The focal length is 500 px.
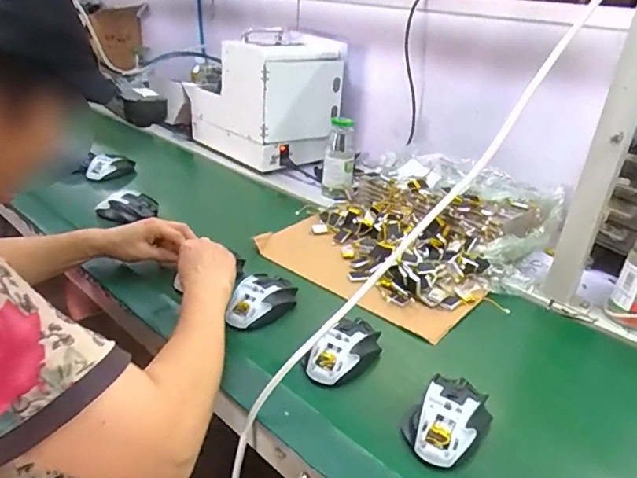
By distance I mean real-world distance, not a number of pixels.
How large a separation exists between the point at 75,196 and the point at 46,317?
0.807m

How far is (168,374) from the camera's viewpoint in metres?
0.452

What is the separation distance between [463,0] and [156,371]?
0.906m

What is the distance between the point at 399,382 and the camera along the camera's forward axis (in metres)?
0.627

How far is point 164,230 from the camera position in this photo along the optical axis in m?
0.726

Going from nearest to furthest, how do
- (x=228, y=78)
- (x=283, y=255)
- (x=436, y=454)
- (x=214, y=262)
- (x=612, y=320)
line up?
(x=436, y=454), (x=214, y=262), (x=612, y=320), (x=283, y=255), (x=228, y=78)

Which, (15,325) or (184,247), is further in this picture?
(184,247)

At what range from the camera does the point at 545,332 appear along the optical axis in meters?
0.731

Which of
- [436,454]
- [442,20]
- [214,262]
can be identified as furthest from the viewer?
[442,20]

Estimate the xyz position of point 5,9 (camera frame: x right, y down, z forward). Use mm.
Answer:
(-282, -208, 449)

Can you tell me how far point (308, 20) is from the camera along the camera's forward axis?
1267 mm

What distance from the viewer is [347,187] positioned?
1.031 metres

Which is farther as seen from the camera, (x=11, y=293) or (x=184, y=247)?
(x=184, y=247)

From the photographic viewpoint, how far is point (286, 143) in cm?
112.0

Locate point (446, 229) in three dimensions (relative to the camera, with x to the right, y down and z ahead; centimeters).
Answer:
(21.4, -1.6, 83.2)

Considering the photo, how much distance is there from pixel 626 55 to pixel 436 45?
0.490 metres

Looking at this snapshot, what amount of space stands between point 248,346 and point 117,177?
653mm

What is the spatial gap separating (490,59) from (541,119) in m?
0.169

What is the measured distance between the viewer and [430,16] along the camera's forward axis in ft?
3.294

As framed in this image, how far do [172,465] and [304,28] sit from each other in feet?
3.625

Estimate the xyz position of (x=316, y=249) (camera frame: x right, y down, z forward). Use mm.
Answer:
(-3, 18, 851)

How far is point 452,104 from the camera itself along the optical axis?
108.2 cm

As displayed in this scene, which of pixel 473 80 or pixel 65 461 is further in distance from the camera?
pixel 473 80
